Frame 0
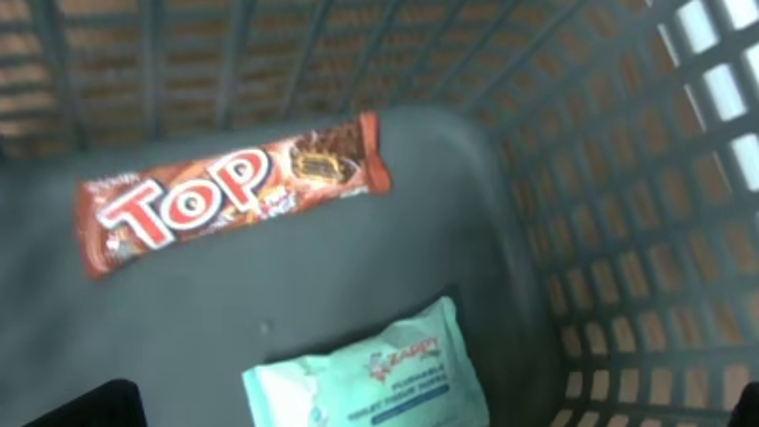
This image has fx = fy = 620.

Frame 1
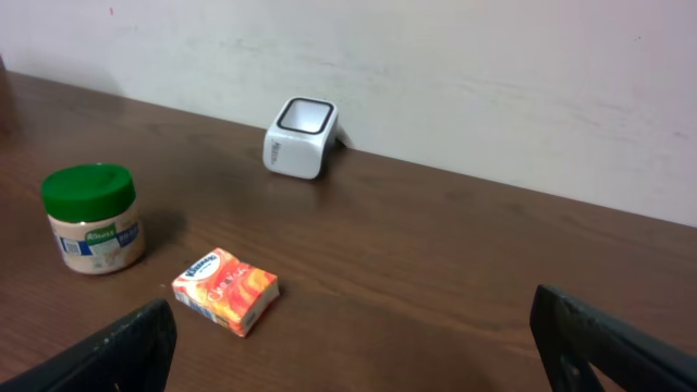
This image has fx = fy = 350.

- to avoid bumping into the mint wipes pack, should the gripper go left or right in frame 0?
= right
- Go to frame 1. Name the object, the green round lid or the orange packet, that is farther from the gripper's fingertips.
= green round lid
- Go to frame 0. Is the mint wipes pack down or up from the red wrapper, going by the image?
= down
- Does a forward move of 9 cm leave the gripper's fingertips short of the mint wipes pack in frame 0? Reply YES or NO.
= YES
